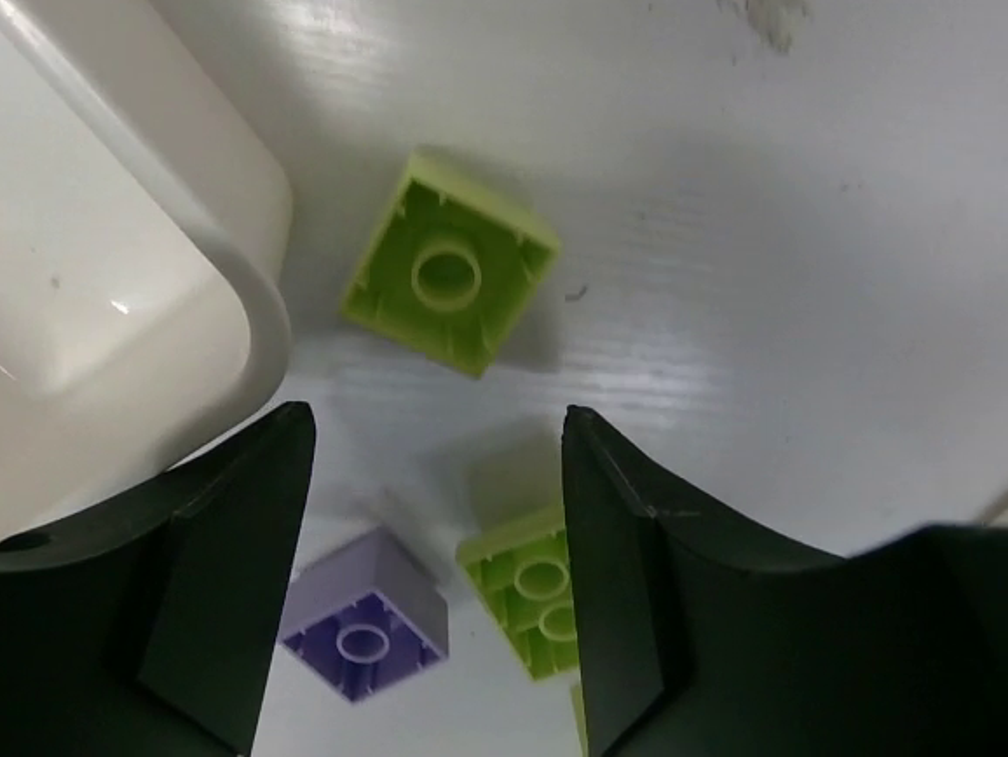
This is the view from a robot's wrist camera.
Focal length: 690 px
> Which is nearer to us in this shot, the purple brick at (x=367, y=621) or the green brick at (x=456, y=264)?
The green brick is closer to the camera.
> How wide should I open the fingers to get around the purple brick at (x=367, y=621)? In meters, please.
Maybe 0.038 meters.
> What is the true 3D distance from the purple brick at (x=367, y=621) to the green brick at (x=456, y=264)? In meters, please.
Around 0.093 meters.
